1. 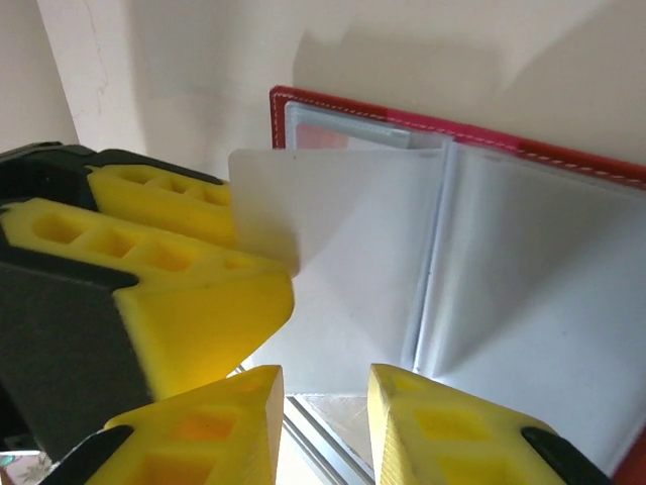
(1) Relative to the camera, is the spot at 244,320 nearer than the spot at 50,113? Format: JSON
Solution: {"result": true}
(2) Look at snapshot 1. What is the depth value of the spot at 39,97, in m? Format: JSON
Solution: {"result_m": 0.510}
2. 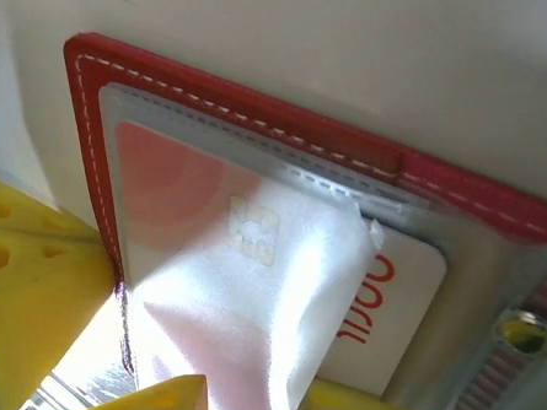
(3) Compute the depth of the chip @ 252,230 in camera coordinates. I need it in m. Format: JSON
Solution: {"result_m": 0.075}
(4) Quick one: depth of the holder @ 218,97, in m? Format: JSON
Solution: {"result_m": 0.069}
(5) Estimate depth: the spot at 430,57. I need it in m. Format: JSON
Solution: {"result_m": 0.053}
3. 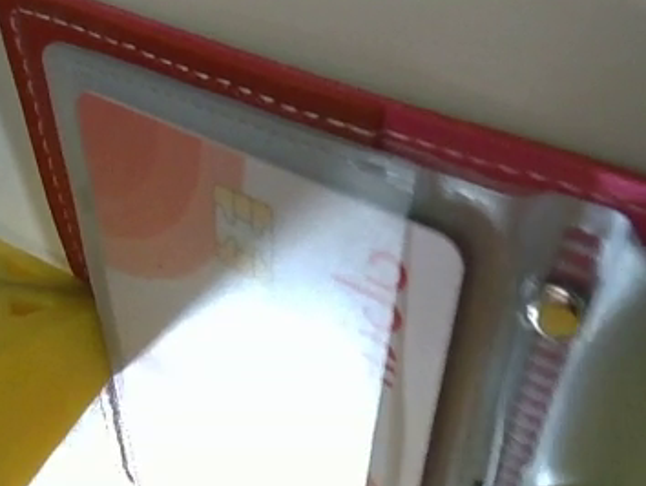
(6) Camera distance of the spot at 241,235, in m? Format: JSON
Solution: {"result_m": 0.086}
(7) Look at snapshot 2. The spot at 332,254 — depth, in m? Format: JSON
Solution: {"result_m": 0.069}
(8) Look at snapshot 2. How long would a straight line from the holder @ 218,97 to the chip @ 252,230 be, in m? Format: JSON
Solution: {"result_m": 0.021}
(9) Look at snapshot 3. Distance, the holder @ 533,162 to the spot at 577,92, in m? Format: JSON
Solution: {"result_m": 0.007}
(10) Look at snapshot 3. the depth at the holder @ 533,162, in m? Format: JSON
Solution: {"result_m": 0.065}
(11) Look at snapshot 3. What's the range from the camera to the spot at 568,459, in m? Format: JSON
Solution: {"result_m": 0.071}
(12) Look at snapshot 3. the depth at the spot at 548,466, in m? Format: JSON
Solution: {"result_m": 0.073}
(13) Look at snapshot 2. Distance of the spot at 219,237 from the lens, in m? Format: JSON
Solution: {"result_m": 0.081}
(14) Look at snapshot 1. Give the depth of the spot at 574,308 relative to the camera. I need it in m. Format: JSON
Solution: {"result_m": 0.093}
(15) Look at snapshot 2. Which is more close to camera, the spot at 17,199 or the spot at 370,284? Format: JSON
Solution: {"result": "spot at 370,284"}
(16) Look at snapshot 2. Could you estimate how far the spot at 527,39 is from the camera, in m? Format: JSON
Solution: {"result_m": 0.048}
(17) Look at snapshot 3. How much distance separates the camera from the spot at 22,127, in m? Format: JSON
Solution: {"result_m": 0.117}
